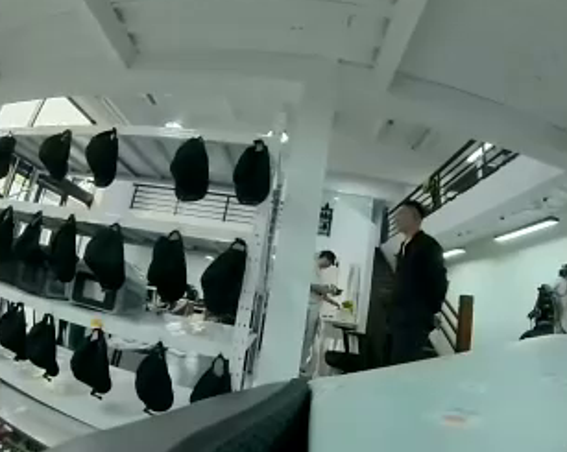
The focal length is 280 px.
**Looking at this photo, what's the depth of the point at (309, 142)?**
Approximately 1.67 m.

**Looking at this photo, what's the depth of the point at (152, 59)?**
Approximately 1.87 m.

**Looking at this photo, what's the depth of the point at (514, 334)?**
Approximately 3.33 m.

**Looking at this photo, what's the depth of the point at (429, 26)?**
Approximately 1.36 m.

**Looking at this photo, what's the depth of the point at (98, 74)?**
Approximately 1.94 m.

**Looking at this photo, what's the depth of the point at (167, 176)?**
Approximately 1.72 m.

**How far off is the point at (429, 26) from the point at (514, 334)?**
I get 4.41 m.

